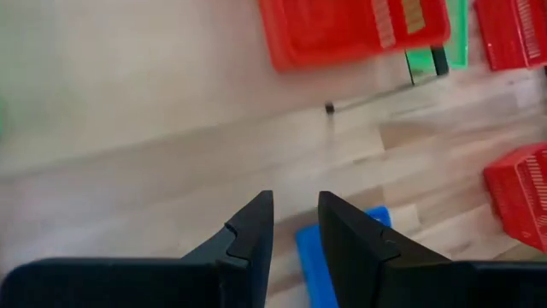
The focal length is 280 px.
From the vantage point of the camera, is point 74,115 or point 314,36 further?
point 314,36

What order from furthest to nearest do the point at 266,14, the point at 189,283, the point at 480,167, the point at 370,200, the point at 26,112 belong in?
the point at 480,167 → the point at 370,200 → the point at 266,14 → the point at 26,112 → the point at 189,283

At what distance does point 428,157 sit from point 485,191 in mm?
129

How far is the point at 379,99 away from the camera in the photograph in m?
0.40

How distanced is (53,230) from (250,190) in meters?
0.21

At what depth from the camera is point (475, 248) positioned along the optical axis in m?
0.44

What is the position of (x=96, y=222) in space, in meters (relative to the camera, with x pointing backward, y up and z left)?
(-0.287, -0.069, 0.187)

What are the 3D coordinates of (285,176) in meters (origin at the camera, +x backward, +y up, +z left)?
(-0.351, -0.026, -0.013)

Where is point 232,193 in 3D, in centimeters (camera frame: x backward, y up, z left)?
(-33.0, -4.5, 5.1)

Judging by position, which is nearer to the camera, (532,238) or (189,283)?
(189,283)

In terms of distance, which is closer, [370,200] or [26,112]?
[26,112]

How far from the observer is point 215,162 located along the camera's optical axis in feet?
1.07

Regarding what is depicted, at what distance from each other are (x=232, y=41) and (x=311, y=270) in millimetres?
298

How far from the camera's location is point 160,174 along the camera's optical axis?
307mm

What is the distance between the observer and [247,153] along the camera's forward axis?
1.106ft

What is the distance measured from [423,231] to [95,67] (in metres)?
0.48

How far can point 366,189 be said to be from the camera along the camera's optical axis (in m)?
0.38

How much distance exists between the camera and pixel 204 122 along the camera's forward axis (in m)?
0.32

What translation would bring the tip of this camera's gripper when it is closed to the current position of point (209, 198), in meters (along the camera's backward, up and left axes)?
(-0.212, -0.030, 0.086)

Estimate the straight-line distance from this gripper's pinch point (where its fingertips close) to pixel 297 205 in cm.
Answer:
24.9

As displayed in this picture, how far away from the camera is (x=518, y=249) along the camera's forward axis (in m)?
0.47

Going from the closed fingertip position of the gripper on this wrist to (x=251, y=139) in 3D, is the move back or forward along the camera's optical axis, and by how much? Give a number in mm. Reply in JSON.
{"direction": "forward", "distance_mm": 230}

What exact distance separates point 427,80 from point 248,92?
11.12 inches

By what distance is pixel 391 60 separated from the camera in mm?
403

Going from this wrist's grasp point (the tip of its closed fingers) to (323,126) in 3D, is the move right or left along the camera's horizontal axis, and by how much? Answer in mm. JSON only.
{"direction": "right", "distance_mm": 54}

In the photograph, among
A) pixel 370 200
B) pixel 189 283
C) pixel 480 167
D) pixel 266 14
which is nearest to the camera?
pixel 189 283
